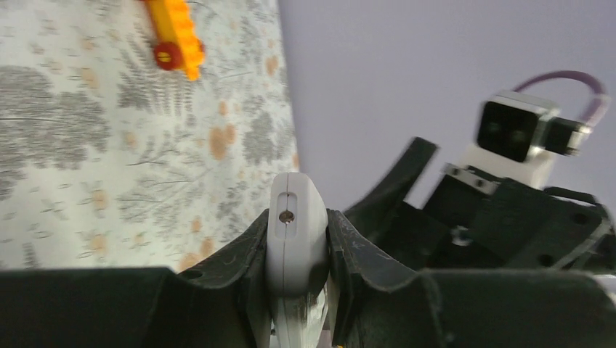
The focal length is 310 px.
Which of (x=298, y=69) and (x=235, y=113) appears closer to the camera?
(x=235, y=113)

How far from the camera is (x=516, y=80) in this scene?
2.180 feet

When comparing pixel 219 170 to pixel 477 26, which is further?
pixel 477 26

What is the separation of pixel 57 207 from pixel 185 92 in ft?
0.637

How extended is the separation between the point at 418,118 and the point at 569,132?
0.547 meters

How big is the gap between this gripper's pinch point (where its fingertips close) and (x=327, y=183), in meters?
0.688

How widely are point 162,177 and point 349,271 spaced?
0.960 feet

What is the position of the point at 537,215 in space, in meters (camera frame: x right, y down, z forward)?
(0.141, 0.024, 0.192)

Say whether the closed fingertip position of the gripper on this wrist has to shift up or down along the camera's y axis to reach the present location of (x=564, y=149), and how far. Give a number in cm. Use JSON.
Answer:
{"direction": "up", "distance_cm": 3.8}

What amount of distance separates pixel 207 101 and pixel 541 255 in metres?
0.383

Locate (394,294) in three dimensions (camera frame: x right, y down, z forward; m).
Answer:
(0.012, 0.016, 0.043)

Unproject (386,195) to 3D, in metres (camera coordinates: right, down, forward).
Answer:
(0.057, 0.013, 0.231)

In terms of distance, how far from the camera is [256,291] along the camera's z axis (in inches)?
3.15

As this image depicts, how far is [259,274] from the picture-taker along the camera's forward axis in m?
0.086

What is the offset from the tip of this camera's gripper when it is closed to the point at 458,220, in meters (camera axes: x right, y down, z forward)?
(0.117, 0.015, 0.090)

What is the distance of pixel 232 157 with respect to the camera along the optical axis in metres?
0.470

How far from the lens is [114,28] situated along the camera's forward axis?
0.888ft

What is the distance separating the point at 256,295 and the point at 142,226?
0.257 meters

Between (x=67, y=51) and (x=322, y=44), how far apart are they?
1.938 ft

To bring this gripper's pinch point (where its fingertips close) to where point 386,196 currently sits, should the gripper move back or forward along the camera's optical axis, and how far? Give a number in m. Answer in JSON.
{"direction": "forward", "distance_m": 0.081}

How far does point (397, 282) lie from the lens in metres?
0.069

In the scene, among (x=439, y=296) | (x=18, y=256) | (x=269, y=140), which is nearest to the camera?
(x=439, y=296)

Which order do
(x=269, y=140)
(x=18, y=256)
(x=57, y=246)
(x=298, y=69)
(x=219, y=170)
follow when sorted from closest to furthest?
1. (x=18, y=256)
2. (x=57, y=246)
3. (x=219, y=170)
4. (x=269, y=140)
5. (x=298, y=69)

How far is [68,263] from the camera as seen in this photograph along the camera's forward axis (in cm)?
22.2

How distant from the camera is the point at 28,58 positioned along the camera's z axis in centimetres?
20.4

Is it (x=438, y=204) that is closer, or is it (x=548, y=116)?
(x=548, y=116)

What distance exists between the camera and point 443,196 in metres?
0.254
